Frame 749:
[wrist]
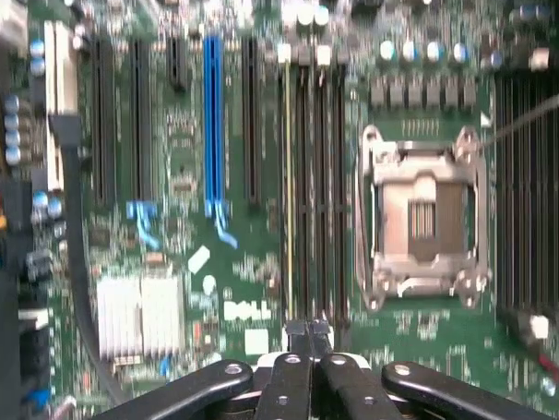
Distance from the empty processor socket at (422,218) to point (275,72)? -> Estimated: 116mm.
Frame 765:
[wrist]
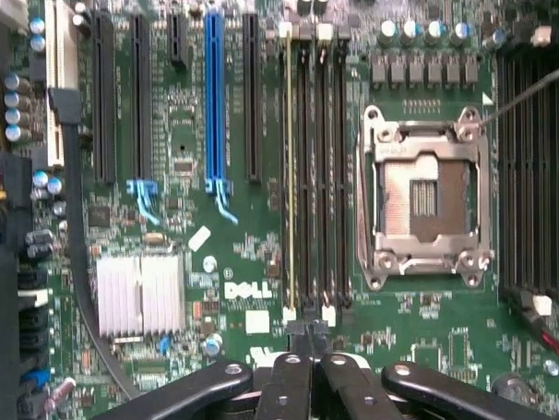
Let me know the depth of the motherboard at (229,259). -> Approximately 202mm.
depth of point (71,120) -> About 184mm.
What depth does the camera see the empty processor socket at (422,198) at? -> Somewhere near 201mm.
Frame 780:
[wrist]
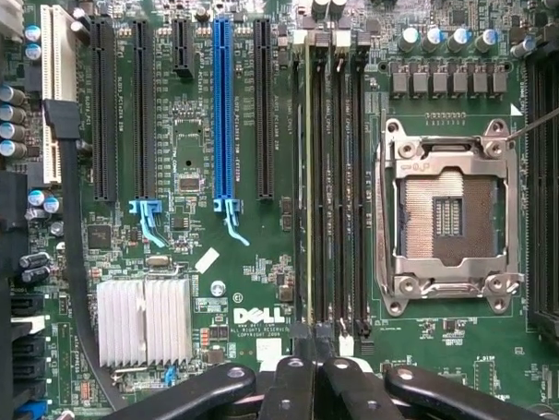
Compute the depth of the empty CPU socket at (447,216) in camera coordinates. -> It's about 187mm away.
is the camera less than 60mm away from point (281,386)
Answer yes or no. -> no
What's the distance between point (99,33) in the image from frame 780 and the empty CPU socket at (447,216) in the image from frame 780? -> About 199mm, straight-line.
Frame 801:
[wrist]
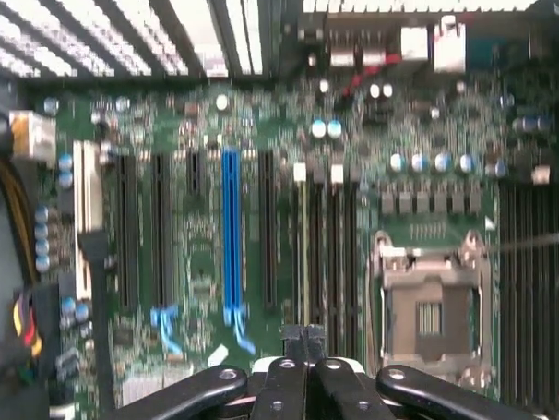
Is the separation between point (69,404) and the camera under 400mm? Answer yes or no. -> yes
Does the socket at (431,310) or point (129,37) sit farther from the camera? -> The socket at (431,310) is farther.
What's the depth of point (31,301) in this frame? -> About 192mm.
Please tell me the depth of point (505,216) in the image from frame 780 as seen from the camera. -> Depth: 188mm.
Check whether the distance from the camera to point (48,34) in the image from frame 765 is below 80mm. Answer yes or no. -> no
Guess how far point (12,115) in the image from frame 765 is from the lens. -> I'd estimate 194mm.
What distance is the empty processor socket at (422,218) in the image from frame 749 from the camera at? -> Roughly 202mm.
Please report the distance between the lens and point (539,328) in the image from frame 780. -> The depth is 186mm.
